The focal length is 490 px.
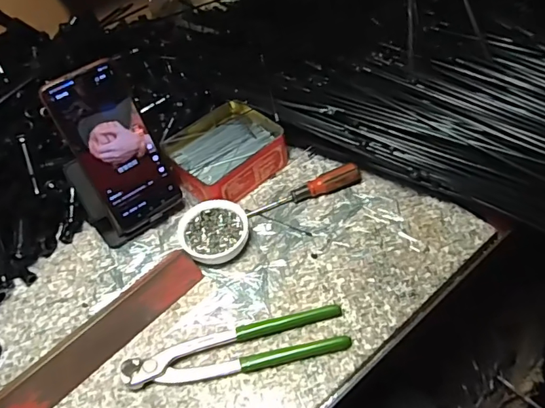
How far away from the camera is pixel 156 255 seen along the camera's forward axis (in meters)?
0.53

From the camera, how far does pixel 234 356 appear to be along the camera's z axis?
1.456 ft

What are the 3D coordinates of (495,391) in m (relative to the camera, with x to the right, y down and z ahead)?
(0.416, 0.350, 0.896)

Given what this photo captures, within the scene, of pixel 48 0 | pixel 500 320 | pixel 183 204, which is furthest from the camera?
pixel 500 320

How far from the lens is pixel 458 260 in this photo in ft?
1.58

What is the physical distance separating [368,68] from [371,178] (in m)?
0.12

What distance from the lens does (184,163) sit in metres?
0.58

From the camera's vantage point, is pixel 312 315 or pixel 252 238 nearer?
pixel 312 315

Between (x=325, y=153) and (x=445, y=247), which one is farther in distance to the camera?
(x=325, y=153)

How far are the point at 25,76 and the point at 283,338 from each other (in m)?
0.44

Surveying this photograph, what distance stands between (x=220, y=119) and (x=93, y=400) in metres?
0.35

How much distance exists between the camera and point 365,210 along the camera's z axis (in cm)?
53.8

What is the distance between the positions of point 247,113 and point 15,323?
1.143 ft

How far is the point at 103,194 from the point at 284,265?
202mm

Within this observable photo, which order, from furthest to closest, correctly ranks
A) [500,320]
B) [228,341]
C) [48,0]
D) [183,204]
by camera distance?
1. [500,320]
2. [48,0]
3. [183,204]
4. [228,341]

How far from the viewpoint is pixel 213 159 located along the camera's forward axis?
1.888 feet

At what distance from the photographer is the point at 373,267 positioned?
0.49 metres

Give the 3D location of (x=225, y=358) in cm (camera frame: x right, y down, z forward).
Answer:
(-4.3, 14.1, 44.4)

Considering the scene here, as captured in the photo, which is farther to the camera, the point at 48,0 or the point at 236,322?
the point at 48,0

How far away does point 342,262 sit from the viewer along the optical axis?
0.50m

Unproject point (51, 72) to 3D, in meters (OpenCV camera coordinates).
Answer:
(-0.266, -0.158, 0.590)

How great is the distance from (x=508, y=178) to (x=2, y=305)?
0.53m

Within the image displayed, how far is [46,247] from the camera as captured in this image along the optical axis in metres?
0.54
